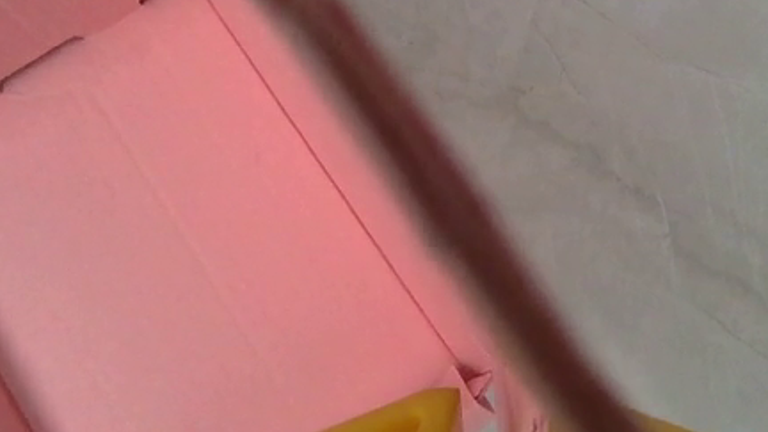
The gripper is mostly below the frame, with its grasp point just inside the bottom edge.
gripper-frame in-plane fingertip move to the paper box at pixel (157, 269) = left: 9.1 centimetres, then down: 3.6 centimetres
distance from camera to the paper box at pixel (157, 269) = 18.8 centimetres
